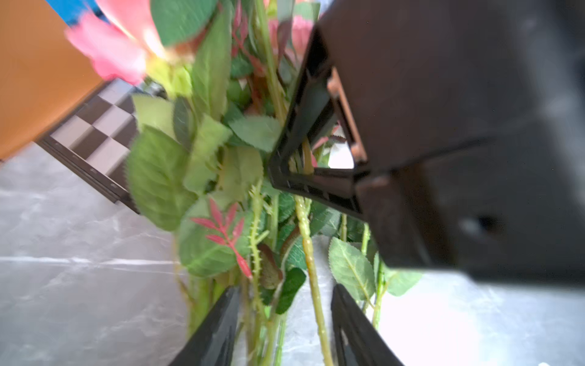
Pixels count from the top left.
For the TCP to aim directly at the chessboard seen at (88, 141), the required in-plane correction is 24.0 cm left and 1.4 cm up.
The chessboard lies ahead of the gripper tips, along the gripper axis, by 17.8 cm.
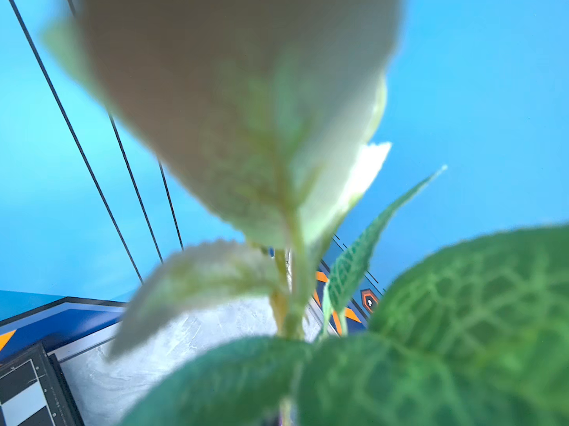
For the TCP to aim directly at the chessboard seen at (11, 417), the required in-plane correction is 34.9 cm left and 25.0 cm down.
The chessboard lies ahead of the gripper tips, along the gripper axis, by 11.7 cm.
